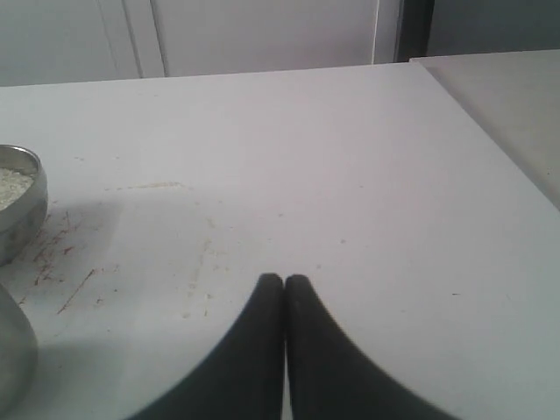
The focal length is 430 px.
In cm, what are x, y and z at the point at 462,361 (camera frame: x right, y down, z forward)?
(11.5, 9.5, 27.9)

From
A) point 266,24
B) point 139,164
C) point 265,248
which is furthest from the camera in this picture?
point 266,24

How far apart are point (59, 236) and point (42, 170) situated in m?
0.061

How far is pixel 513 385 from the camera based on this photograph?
26.5 centimetres

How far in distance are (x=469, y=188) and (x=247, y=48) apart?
56.0 cm

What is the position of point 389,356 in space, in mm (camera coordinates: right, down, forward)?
(70, 93, 283)

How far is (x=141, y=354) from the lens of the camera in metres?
0.293

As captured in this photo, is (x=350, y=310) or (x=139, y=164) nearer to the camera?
(x=350, y=310)

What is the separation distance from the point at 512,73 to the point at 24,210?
705mm

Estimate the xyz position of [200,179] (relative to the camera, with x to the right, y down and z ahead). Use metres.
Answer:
(-0.084, -0.033, 0.455)

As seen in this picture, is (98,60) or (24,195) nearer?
(24,195)

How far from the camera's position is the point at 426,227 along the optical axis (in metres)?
0.377

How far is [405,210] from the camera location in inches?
15.64

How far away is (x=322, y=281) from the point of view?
33.0 centimetres

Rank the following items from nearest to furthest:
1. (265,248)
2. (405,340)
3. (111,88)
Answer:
(405,340) → (265,248) → (111,88)

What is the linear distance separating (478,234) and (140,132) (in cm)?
40.3

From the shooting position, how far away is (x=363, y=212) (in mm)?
398

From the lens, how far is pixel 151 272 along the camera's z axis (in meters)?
0.352

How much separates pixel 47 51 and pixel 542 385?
0.938 meters

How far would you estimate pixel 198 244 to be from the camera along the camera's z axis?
37.5cm

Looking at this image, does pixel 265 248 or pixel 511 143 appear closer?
pixel 265 248

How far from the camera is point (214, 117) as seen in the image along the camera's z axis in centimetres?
57.3

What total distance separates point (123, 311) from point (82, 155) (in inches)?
9.85
